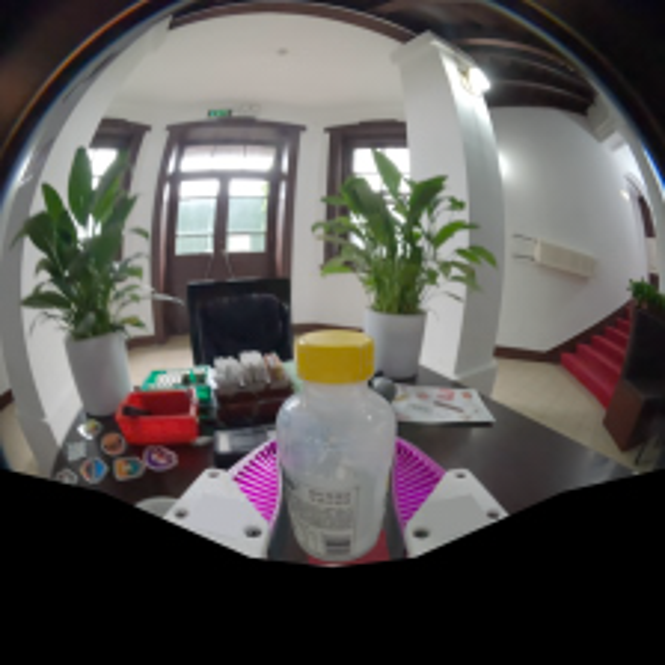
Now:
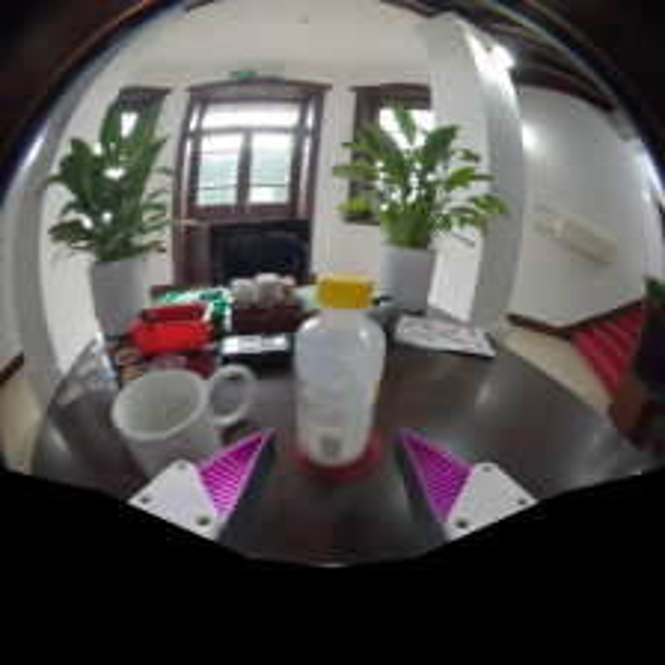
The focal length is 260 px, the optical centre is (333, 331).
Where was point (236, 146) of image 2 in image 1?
[212, 192]
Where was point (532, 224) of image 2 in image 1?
[511, 254]
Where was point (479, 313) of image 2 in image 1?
[465, 361]
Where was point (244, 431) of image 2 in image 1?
hidden
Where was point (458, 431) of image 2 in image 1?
hidden
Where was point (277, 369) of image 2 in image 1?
hidden
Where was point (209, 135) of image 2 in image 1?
[186, 179]
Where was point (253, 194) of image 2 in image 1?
[231, 242]
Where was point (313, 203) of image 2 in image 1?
[290, 252]
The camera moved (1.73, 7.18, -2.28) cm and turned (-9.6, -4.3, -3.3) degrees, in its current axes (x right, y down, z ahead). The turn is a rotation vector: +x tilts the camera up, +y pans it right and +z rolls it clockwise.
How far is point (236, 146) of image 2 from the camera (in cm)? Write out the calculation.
Match in image 1: (212, 192)
Lens distortion: too large to triangulate
Estimated depth ~ 261.0 cm
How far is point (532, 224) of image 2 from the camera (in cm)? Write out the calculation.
Match in image 1: (511, 254)
Lens distortion: too large to triangulate
Estimated depth ~ 229.8 cm
